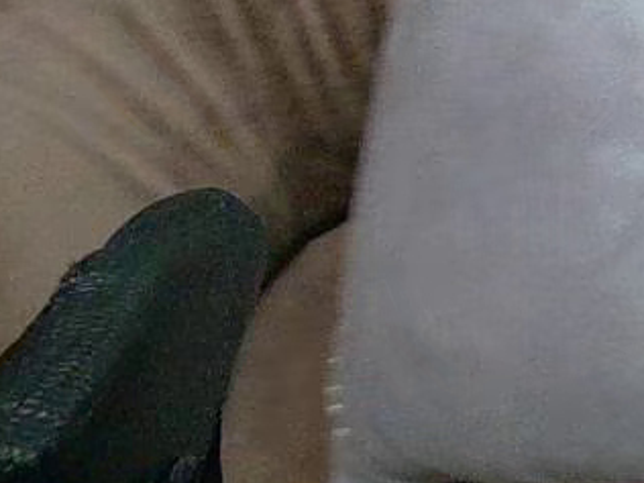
Of the point at x=622, y=329 and the point at x=133, y=190, which one is farther from the camera?
The point at x=133, y=190.
Is the point at x=223, y=320 farther from the camera than the point at x=500, y=135, or is it the other way around?
The point at x=500, y=135.
Now determine: the point at x=133, y=257 or the point at x=378, y=310, which is farther from the camera?
The point at x=378, y=310.
the depth at the point at x=526, y=31?
~43.0 cm.
Please determine how far apart the point at x=526, y=31 and the point at x=378, y=310 are.
~17.0 cm.
How far would I have to move to get from the point at x=133, y=257 to the point at x=223, y=320 in a straight line?
~1.4 cm.
